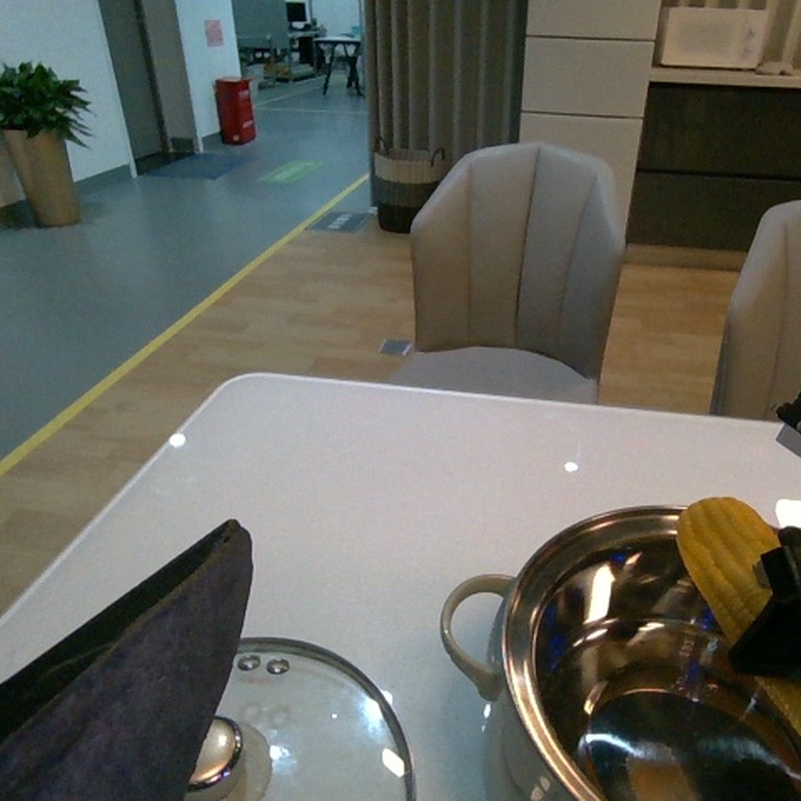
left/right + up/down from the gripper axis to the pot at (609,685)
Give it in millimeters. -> right: 86, then down: 300
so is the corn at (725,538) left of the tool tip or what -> no
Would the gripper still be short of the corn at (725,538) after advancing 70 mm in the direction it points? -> yes
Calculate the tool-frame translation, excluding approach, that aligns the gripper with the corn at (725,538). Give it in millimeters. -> right: 115, then down: 139
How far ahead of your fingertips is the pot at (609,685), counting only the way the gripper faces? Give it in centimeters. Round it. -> 21
